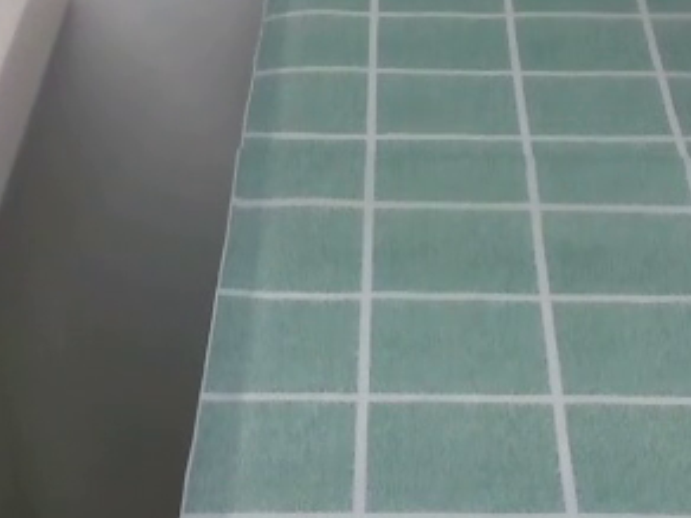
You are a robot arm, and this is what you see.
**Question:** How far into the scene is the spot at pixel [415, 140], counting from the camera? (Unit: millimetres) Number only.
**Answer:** 452

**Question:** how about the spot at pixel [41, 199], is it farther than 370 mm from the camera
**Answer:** yes

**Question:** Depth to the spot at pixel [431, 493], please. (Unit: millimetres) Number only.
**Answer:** 332

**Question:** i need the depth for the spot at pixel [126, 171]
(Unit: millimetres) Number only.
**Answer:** 664

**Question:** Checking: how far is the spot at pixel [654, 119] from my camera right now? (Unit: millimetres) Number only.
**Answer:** 459

